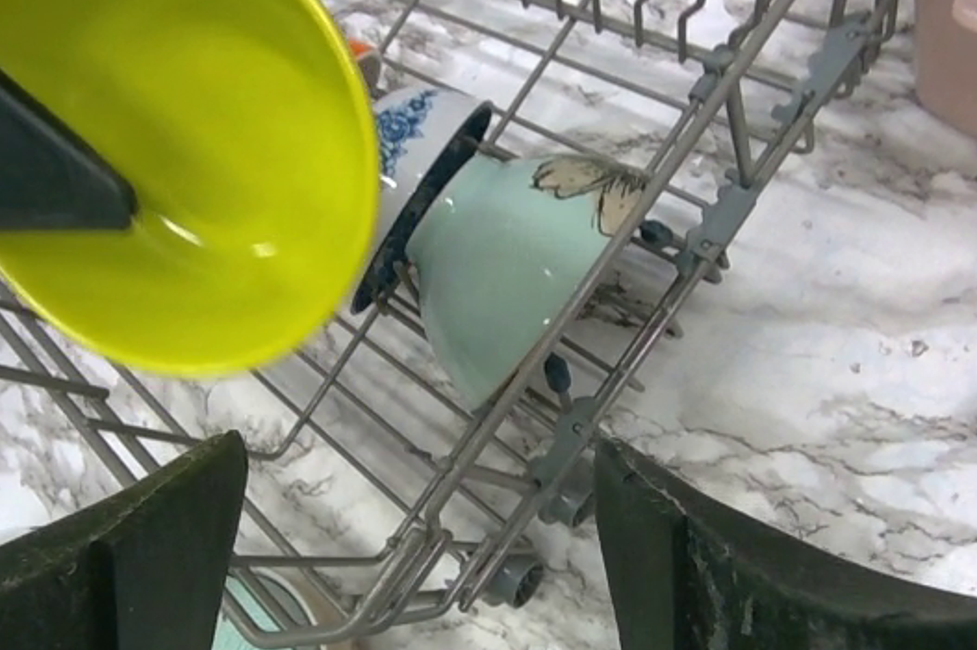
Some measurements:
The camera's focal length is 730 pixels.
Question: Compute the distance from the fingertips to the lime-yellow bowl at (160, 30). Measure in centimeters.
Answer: 13.0

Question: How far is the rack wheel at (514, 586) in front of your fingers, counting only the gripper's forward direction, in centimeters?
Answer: 5.3

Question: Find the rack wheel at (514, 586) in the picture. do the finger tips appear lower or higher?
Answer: higher

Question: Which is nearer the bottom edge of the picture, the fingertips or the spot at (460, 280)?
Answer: the fingertips

